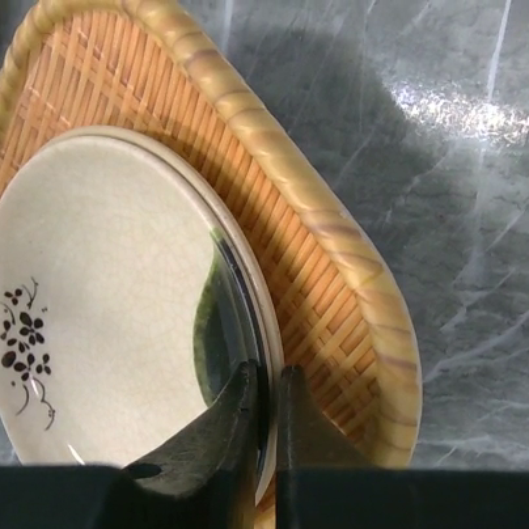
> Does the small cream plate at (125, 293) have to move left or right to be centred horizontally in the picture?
right
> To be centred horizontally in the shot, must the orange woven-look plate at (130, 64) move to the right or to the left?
right
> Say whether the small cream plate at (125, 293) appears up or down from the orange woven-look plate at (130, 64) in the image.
down
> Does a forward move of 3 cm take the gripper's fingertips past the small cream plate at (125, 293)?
no
